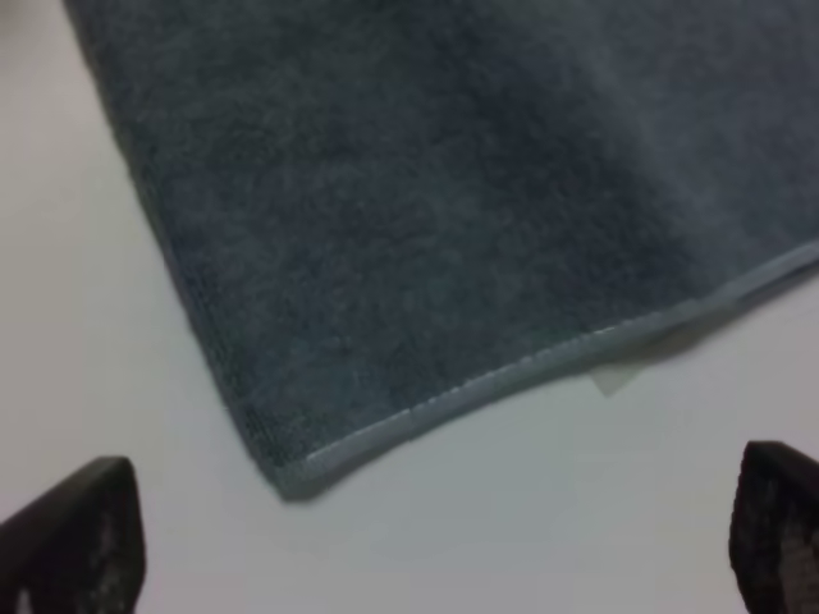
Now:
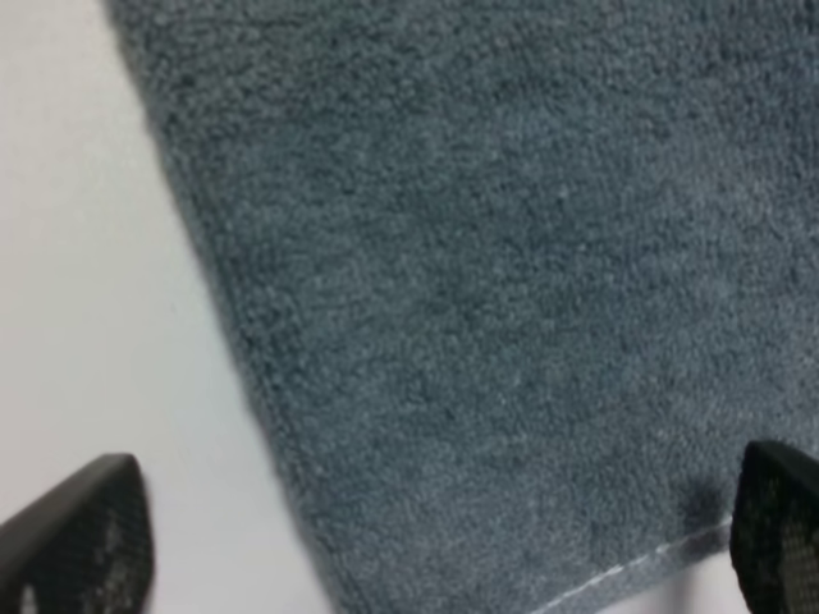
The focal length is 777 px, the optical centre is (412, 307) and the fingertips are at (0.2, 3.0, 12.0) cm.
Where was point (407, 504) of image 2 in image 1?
[282, 368]
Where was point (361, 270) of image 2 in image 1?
[251, 246]
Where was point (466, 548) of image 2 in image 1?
[317, 395]
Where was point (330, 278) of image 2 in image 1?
[234, 249]
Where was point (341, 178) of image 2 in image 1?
[237, 197]
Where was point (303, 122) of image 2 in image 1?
[216, 169]
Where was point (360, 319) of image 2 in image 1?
[251, 271]
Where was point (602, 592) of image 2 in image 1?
[398, 424]
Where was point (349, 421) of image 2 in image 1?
[247, 323]
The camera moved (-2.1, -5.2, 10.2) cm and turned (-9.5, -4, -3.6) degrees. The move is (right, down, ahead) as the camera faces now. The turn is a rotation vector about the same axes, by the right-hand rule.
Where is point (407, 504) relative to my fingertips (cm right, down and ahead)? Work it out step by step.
Match in image 1: (282, 368)
Lens distortion: small
Corrected for the turn = (282, 368) rotated by (9.5, 4, 3.6) degrees = (338, 232)
Parallax in y = 232 - 504 = -272 px
Pixels from centre = 232 - 307 = -75 px
Depth = (focal length · move down - pixels from centre · move ahead) / parallax = (777 · (-5.2) - (-75) · 10.2) / (-272) = (-4040.4 - (-765)) / (-272) = -3275.4 / (-272) = 12.0 cm
Right of the camera = (x - centre x) · depth / focal length = (407 - 412) · 12.0 / 777 = -0.1 cm
Down from the camera = (y - centre y) · depth / focal length = (504 - 307) · 12.0 / 777 = 3.0 cm
From the fingertips = (right, down, depth) - fingertips = (-0.1, 3.0, 12.0) - (0.2, 3.0, 12.0) = (-0.3, 0.0, 0.0) cm
If I closed now, would that point be between the fingertips? yes
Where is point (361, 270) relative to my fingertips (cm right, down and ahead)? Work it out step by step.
Match in image 1: (251, 246)
Lens distortion: small
Corrected for the turn = (251, 246) rotated by (9.5, 4, 3.6) degrees = (312, 106)
Parallax in y = 106 - 270 = -164 px
Pixels from centre = 106 - 307 = -201 px
Depth = (focal length · move down - pixels from centre · move ahead) / parallax = (777 · (-5.2) - (-201) · 10.2) / (-164) = (-4040.4 - (-2050.2)) / (-164) = -1990.2 / (-164) = 12.1 cm
Right of the camera = (x - centre x) · depth / focal length = (361 - 412) · 12.1 / 777 = -0.8 cm
Down from the camera = (y - centre y) · depth / focal length = (270 - 307) · 12.1 / 777 = -0.6 cm
From the fingertips = (right, down, depth) - fingertips = (-0.8, -0.6, 12.1) - (0.2, 3.0, 12.0) = (-1.0, -3.6, 0.1) cm
If I closed now, would that point be between the fingertips? no
